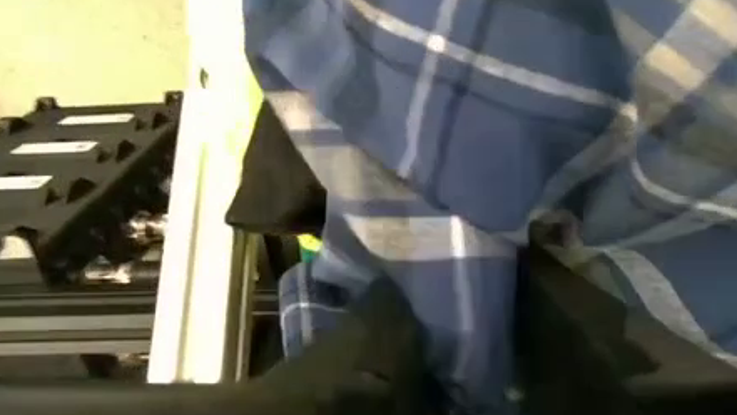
Between point (x=574, y=54) and point (x=67, y=235), the object deeper in the scene is point (x=67, y=235).
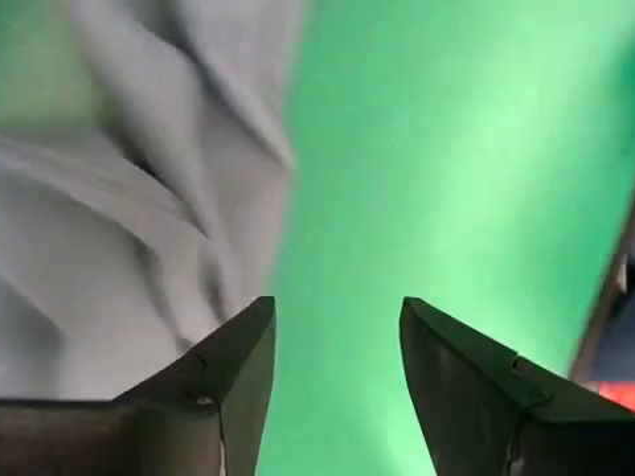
Between point (x=48, y=444) and point (x=228, y=62), the object deeper in the scene is point (x=228, y=62).
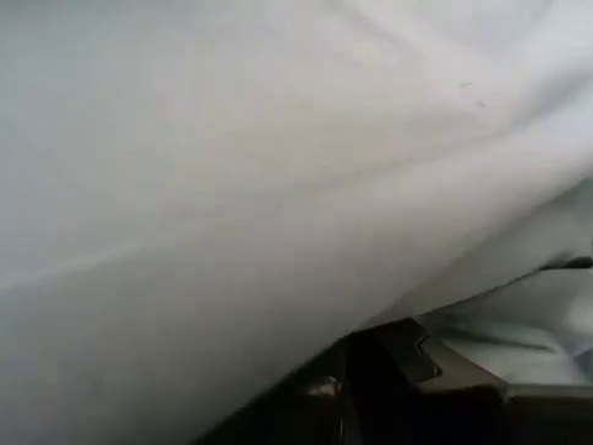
Between point (x=446, y=360) and point (x=528, y=411), the object deeper in the scene is point (x=446, y=360).
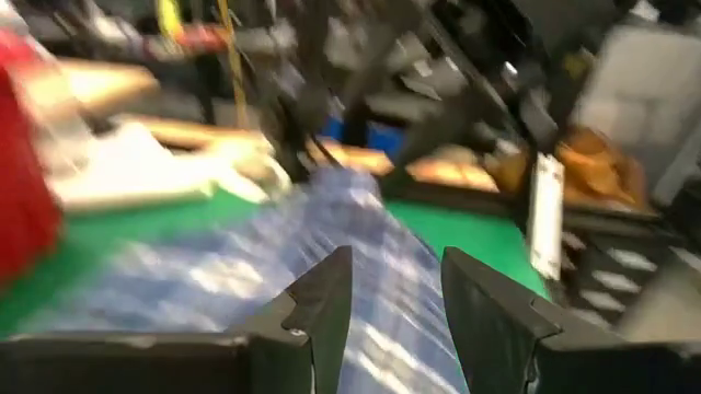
Between point (x=618, y=312) and point (x=563, y=95), the object deeper in the scene is point (x=618, y=312).
